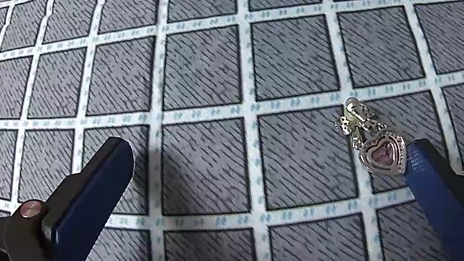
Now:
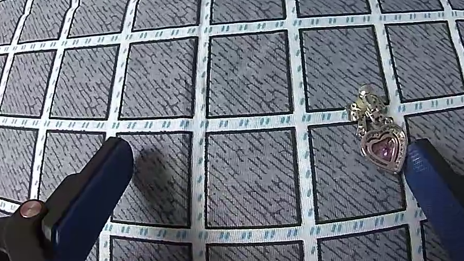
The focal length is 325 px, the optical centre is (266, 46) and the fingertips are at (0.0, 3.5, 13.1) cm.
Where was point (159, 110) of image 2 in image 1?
[120, 106]
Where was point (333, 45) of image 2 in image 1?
[283, 36]
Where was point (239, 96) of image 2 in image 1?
[192, 89]
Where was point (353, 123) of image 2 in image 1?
[303, 111]
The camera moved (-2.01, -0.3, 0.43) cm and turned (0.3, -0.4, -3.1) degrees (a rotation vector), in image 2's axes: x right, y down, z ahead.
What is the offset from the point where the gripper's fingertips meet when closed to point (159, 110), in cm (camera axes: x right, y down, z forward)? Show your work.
In image 1: (120, 106)
Lens distortion: too large to triangulate
Estimated depth ≈ 12.5 cm
Right of the camera ≈ -4.4 cm
Down from the camera ≈ 2.6 cm
From the fingertips = (right, down, depth) - fingertips = (-4.4, 2.6, 12.5) - (0.0, 3.5, 13.1) = (-4.4, -0.9, -0.6) cm
If I closed now, would that point be between the fingertips? maybe
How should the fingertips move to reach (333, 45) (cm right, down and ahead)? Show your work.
In image 1: (283, 36)
Lens distortion: small
Without the rotation = (283, 36) rotated by (-0.3, 0.4, 3.1) degrees = (286, 39)
Parallax in x = 286 - 333 = -47 px
Pixels from centre = 286 - 266 = 20 px
Depth = (focal length * move right - pixels from centre * move ahead) / parallax = (325 * (-2.01) - 20 * 0.43) / (-47) = (-653.25 - 8.6) / (-47) = -661.85 / (-47) = 14.1 cm
Right of the camera = (x - centre x) * depth / focal length = (333 - 266) * 14.1 / 325 = 2.9 cm
Down from the camera = (y - centre y) * depth / focal length = (45 - 46) * 14.1 / 325 = 0.0 cm
From the fingertips = (right, down, depth) - fingertips = (2.9, 0.0, 14.1) - (0.0, 3.5, 13.1) = (2.9, -3.5, 1.0) cm
If I closed now, would that point be between the fingertips? no
